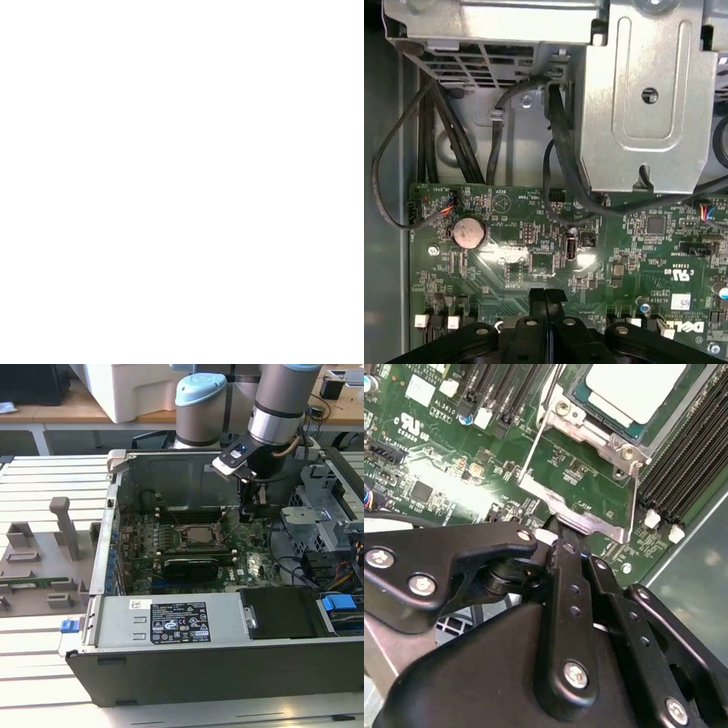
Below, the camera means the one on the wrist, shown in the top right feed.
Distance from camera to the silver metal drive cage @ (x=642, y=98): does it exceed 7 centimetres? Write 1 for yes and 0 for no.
1
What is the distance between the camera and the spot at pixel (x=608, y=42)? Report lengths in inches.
4.4 inches
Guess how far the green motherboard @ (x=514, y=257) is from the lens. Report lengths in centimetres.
20.2 centimetres
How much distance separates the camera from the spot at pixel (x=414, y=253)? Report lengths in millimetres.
196 millimetres
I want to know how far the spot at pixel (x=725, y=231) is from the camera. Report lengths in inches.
8.3 inches
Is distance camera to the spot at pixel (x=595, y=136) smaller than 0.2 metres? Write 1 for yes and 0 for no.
1
